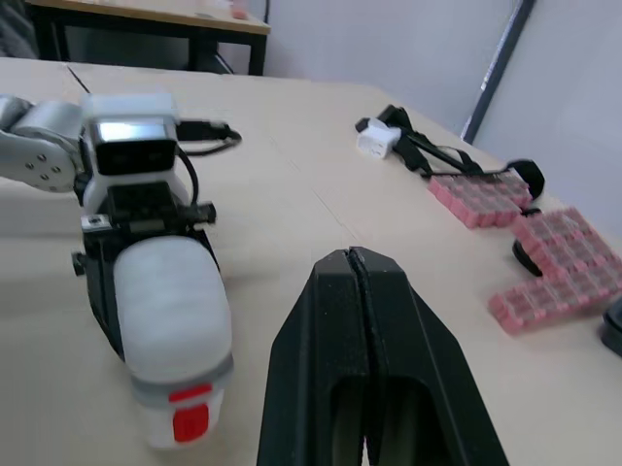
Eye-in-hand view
Query: Which of these two is further from the camera: the spot at <490, 286>, the red button located at <191, 424>?
Result: the spot at <490, 286>
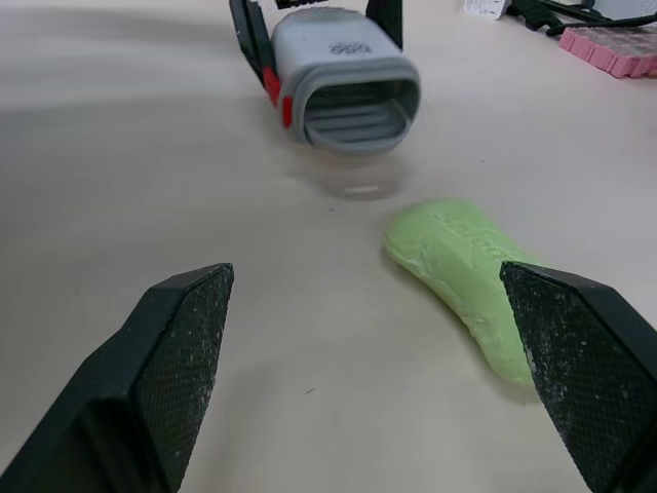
Query: Which of these two is further from the camera: the spot at <318, 432>, the green soap located at <467, 278>?
Result: the green soap located at <467, 278>
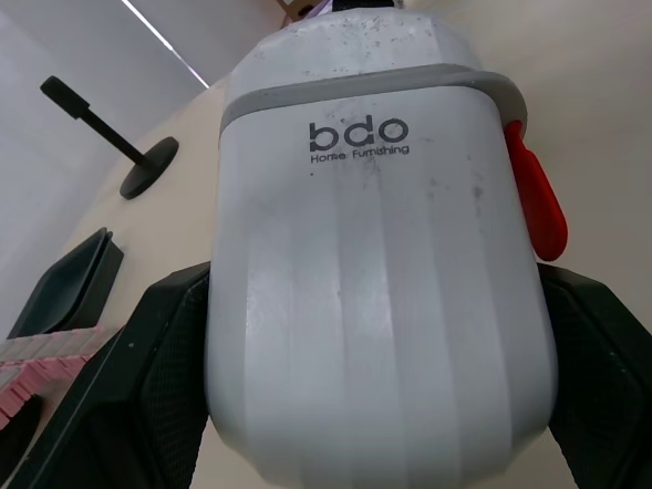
Query: Which of these two is further from the camera: the spot at <86, 310>, the spot at <343, 274>?
Result: the spot at <86, 310>
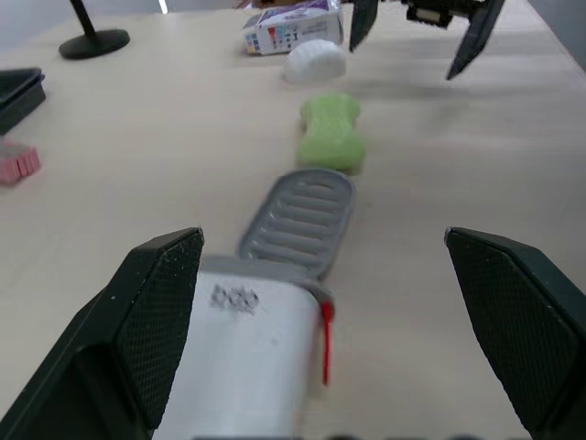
Query: Which of these two is further from the camera: the spot at <48, 267>, the spot at <38, 93>?
Result: the spot at <38, 93>
